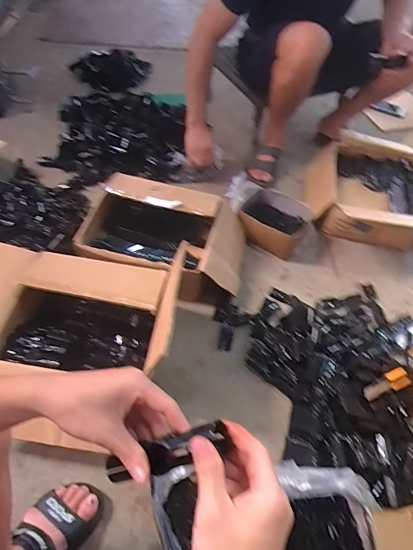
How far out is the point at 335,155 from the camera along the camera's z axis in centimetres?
130.6

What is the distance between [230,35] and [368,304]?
3.044 feet

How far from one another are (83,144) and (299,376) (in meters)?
0.97

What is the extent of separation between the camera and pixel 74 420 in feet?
1.21

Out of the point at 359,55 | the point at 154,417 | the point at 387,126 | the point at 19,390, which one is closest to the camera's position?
the point at 19,390

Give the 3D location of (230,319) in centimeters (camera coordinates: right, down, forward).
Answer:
(6.2, 11.4, 102.8)

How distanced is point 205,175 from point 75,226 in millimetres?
454

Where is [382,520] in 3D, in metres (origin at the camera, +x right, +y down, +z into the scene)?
(0.266, 0.373, 0.604)

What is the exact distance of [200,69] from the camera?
140.8cm

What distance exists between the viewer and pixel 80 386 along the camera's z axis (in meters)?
0.38

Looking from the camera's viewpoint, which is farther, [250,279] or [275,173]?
[275,173]

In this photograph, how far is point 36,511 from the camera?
2.344 feet

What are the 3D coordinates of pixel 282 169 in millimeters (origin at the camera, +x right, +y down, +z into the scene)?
(259, -360, 1356)

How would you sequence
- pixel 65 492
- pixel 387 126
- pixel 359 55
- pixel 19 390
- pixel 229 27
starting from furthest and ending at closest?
pixel 387 126 → pixel 359 55 → pixel 229 27 → pixel 65 492 → pixel 19 390

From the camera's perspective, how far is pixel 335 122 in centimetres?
146.4

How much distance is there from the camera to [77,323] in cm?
96.7

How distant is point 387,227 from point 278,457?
2.407ft

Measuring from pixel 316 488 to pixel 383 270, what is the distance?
0.73 meters

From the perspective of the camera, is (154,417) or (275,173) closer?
(154,417)

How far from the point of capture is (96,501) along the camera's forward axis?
2.421ft

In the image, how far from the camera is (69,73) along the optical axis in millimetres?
1519

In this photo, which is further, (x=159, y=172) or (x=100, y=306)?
(x=159, y=172)

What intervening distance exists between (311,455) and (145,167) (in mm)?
934
